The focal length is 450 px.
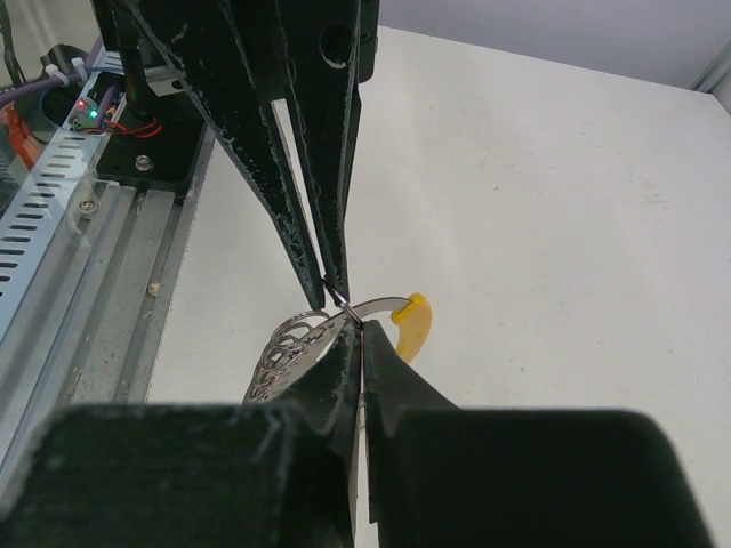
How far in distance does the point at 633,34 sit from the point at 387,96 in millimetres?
440

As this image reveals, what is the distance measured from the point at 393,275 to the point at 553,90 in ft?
1.322

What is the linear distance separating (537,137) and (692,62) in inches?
16.19

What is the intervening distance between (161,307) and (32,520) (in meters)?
0.297

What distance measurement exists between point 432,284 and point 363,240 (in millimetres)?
67

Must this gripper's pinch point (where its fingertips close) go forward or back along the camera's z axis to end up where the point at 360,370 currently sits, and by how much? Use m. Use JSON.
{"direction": "back", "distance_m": 0.045}

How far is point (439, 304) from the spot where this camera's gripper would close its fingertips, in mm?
206

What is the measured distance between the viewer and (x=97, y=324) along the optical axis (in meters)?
0.287

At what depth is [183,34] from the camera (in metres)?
0.096

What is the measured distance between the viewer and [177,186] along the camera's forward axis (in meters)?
0.359

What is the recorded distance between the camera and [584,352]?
0.349m

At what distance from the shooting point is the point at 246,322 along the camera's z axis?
305 mm

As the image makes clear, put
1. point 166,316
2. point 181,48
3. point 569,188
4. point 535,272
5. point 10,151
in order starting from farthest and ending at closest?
point 10,151 → point 569,188 → point 535,272 → point 166,316 → point 181,48

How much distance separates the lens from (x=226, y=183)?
0.374 meters

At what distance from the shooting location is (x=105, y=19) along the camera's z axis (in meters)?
0.304

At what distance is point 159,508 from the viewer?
0.030 meters

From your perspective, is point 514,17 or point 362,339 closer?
point 362,339

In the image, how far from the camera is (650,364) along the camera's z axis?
1.166 feet

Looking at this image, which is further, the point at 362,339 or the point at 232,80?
the point at 362,339

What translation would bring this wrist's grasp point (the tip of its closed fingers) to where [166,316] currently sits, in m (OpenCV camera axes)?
(-0.134, 0.009, 0.148)

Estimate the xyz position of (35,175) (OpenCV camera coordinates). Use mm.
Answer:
(-258, -79, 343)

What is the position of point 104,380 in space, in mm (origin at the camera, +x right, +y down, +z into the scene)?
(-160, 63, 268)

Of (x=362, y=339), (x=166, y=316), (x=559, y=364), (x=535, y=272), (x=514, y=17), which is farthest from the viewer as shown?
(x=514, y=17)

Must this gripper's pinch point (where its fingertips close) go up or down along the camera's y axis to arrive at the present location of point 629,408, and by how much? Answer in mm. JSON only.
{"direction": "down", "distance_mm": 80}

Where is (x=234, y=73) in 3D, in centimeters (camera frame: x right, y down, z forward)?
(-3.1, -4.8, 10.3)

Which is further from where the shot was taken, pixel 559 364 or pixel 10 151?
pixel 10 151

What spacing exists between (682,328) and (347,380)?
0.405m
